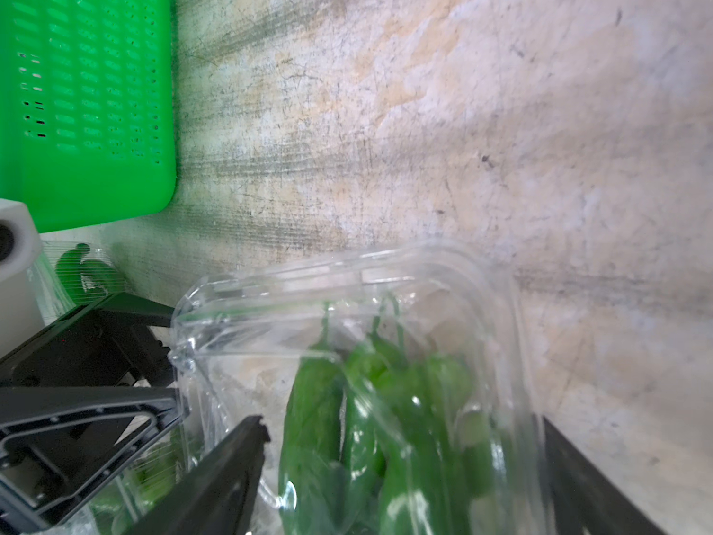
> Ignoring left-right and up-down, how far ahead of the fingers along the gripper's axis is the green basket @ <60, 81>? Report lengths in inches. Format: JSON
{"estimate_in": 5.2}
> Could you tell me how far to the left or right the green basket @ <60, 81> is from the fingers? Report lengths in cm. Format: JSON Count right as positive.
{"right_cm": -18.4}
